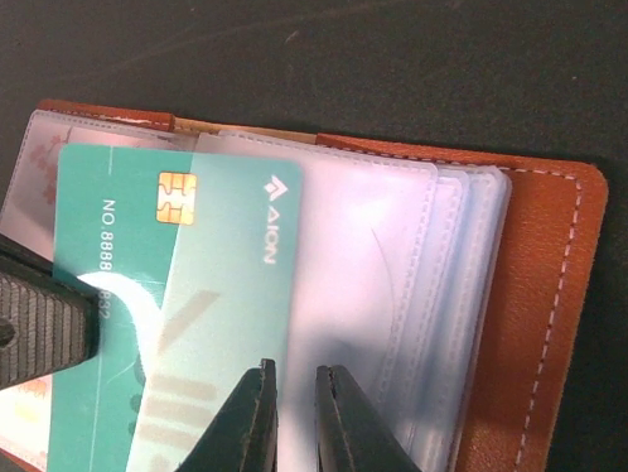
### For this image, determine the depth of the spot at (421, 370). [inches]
3.6 inches

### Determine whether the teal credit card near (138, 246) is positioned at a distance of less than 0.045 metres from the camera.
no

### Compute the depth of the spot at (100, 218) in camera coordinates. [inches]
4.2 inches

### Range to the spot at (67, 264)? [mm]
107 millimetres

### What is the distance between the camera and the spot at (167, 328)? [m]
0.107 metres

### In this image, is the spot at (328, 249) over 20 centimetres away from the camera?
no

